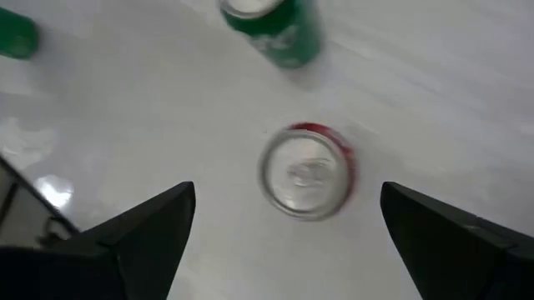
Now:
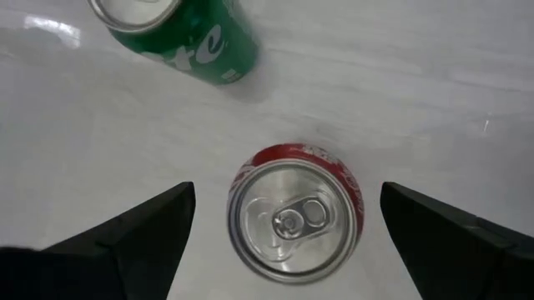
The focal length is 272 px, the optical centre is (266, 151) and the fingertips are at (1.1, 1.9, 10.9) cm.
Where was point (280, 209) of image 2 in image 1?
[298, 164]
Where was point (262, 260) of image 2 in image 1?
[274, 194]
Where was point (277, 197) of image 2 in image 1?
[299, 155]
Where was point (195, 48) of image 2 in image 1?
[274, 37]
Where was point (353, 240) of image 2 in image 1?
[341, 199]
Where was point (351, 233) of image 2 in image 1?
[341, 195]
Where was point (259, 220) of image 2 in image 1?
[282, 167]
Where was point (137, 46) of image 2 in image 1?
[235, 25]
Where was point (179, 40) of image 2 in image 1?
[266, 29]
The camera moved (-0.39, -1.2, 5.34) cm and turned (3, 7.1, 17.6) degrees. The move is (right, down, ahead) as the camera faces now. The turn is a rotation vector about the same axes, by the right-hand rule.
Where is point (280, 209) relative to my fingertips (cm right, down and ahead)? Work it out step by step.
In image 1: (298, 164)
Lens distortion: small
With the camera's turn undone = (298, 164) rotated by (-3, -7.1, -17.6) degrees = (269, 173)
Disparity in y = 173 - 209 = -36 px
Pixels from centre = 173 - 151 = 22 px
Depth = (focal length * move down - pixels from centre * move ahead) / disparity = (272 * (-1.2) - 22 * 5.34) / (-36) = (-326.4 - 117.48) / (-36) = -443.88 / (-36) = 12.3 cm
Right of the camera = (x - centre x) * depth / focal length = (280 - 266) * 12.3 / 272 = 0.6 cm
Down from the camera = (y - centre y) * depth / focal length = (209 - 151) * 12.3 / 272 = 2.6 cm
From the fingertips = (right, down, depth) - fingertips = (0.6, 2.6, 12.3) - (1.1, 1.9, 10.9) = (-0.5, 0.7, 1.4) cm
Between the fingers? maybe
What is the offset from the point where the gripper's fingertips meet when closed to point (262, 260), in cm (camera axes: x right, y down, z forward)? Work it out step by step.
In image 1: (274, 194)
Lens distortion: small
With the camera's turn undone = (274, 194) rotated by (-3, -7.1, -17.6) degrees = (256, 209)
Disparity in y = 209 - 260 = -51 px
Pixels from centre = 209 - 151 = 58 px
Depth = (focal length * move down - pixels from centre * move ahead) / disparity = (272 * (-1.2) - 58 * 5.34) / (-51) = (-326.4 - 309.72) / (-51) = -636.12 / (-51) = 12.5 cm
Right of the camera = (x - centre x) * depth / focal length = (262 - 266) * 12.5 / 272 = -0.2 cm
Down from the camera = (y - centre y) * depth / focal length = (260 - 151) * 12.5 / 272 = 5.0 cm
From the fingertips = (right, down, depth) - fingertips = (-0.2, 5.0, 12.5) - (1.1, 1.9, 10.9) = (-1.3, 3.1, 1.6) cm
Between the fingers? no
